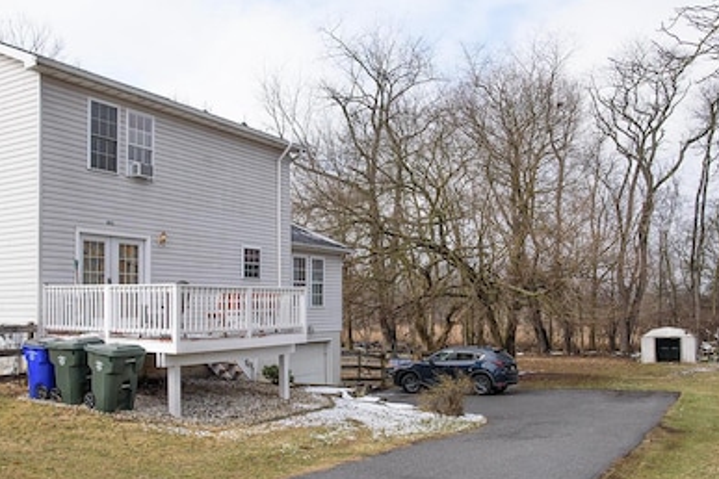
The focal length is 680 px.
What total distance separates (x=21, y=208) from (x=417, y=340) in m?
22.7

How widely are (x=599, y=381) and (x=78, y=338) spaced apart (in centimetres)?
1887

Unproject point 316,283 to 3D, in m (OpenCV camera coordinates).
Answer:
(-1.35, 1.40, 21.38)

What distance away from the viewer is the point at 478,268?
2452 centimetres

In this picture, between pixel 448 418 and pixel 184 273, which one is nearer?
pixel 448 418

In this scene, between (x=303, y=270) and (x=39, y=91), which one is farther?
(x=303, y=270)

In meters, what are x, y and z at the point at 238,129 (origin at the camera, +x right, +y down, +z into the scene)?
(-2.96, -2.69, 16.90)

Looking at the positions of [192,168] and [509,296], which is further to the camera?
[509,296]

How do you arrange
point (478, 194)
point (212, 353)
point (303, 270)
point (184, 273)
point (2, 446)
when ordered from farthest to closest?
point (478, 194) → point (303, 270) → point (184, 273) → point (212, 353) → point (2, 446)

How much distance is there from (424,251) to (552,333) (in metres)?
17.7

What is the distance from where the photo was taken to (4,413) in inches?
398

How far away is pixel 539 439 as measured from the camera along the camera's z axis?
1094 centimetres

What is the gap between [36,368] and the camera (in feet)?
36.7

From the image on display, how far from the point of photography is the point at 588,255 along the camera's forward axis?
23.2 meters

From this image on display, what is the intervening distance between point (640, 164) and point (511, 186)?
51.1 feet

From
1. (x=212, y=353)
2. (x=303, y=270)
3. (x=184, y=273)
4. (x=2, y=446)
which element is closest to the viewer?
(x=2, y=446)

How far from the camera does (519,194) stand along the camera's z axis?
962 inches

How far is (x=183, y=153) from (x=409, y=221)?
39.1ft

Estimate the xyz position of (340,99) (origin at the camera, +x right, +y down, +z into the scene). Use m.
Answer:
(-0.81, -6.15, 30.46)

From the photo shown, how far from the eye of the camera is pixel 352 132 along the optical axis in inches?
1201

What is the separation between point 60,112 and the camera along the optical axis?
13224 millimetres

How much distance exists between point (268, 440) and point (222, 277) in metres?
7.40

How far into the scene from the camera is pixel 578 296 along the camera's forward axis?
2371 cm
